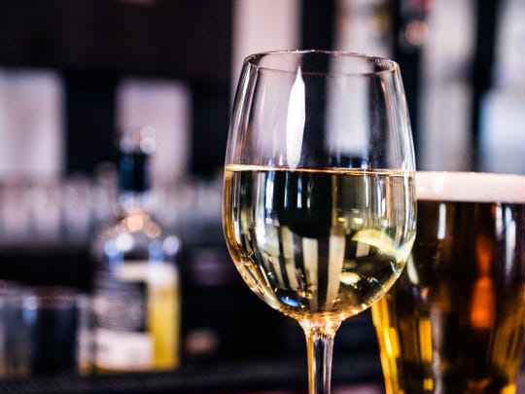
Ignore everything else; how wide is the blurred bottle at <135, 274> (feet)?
0.3 ft
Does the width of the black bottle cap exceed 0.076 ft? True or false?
true
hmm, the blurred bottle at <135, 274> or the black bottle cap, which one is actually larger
the blurred bottle
